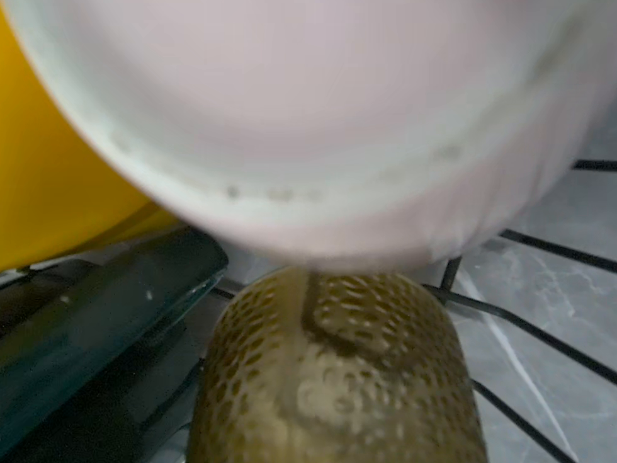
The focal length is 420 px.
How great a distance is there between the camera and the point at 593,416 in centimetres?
16.4

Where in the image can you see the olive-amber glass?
(334, 425)

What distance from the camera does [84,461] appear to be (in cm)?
9.3

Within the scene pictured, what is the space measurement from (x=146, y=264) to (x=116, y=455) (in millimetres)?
46

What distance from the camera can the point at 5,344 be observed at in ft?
0.262

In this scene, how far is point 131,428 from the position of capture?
109 mm

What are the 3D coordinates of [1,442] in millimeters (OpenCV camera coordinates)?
(-53, 35, 75)

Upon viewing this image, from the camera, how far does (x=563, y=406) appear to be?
16.5 centimetres

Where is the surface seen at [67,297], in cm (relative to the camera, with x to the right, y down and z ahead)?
(-4.8, 1.3, 8.7)

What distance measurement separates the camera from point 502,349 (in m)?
0.165

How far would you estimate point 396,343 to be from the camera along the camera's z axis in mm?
81

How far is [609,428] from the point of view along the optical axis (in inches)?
6.46
